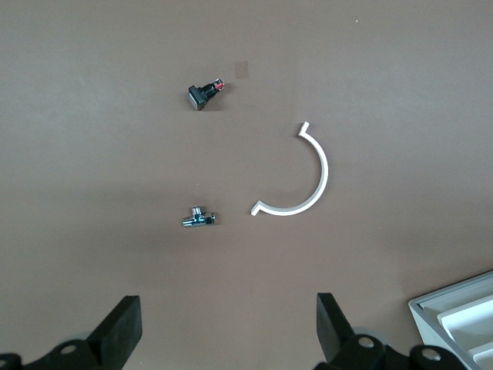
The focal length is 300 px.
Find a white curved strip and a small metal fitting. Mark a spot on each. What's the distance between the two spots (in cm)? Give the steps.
White curved strip: at (260, 206), depth ≈ 55.5 cm
Small metal fitting: at (199, 219), depth ≈ 56.1 cm
Offset in the image plane ≈ 11.8 cm
Depth offset = 56.1 − 55.5 = 0.6 cm
Straight-line distance = √(offset in the image plane² + depth offset²) = √(11.8² + 0.6²) = 11.8 cm
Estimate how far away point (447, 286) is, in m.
0.58
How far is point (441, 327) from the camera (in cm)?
48.8
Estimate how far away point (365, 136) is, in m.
0.54
